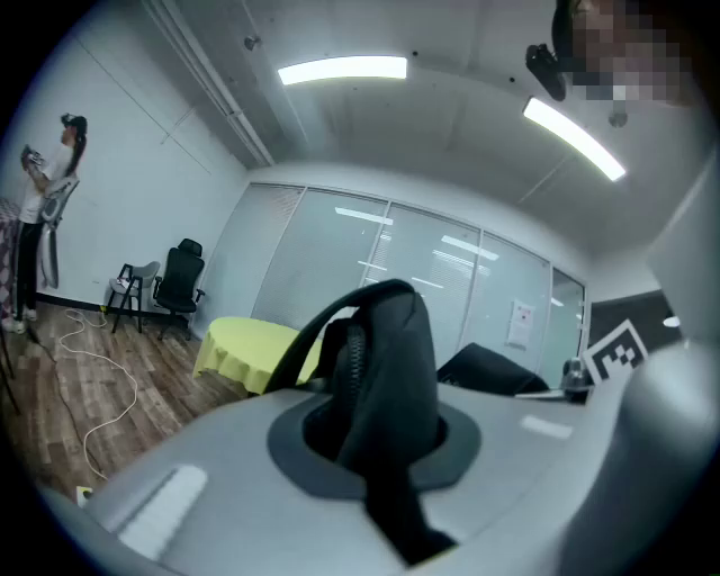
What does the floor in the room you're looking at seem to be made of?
It seems to be made of wood or wood-look planks.
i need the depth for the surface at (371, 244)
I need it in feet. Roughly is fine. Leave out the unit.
6
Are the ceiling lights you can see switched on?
Yes, they're lit.
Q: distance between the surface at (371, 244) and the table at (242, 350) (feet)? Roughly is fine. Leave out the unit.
5
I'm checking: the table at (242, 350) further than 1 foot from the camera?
yep
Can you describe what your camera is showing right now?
It's a wide fisheye view of a room with a black zippered bag or pouch up close, a round table with a yellow-green cover, chairs, glass panels along a wall, and a person in a white top standing at the left.
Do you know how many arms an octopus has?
An octopus has eight arms.
